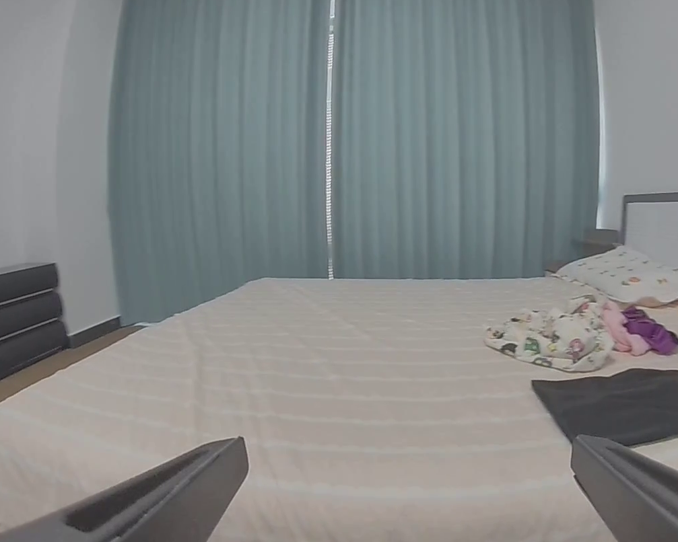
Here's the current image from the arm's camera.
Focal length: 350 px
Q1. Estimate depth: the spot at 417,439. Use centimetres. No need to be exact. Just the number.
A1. 47

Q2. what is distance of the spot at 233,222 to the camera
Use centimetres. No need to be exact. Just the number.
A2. 219

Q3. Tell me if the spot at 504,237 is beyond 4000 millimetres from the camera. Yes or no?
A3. No.

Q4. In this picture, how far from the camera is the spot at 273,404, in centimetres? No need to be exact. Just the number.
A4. 60

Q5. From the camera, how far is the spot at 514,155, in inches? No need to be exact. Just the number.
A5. 72

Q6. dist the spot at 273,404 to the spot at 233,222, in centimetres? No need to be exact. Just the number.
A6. 177

